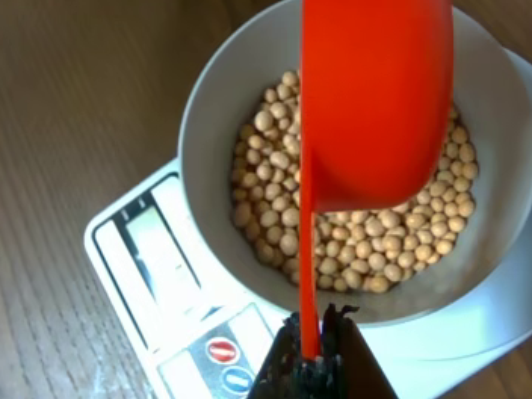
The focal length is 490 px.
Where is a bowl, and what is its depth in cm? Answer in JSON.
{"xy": [259, 52], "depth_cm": 18.7}
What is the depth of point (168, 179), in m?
0.237
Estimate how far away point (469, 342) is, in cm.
18.9
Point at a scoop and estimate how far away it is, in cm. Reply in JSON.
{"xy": [377, 14], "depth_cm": 8.9}
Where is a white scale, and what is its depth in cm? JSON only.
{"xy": [203, 327], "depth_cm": 22.2}
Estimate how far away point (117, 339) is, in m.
0.244
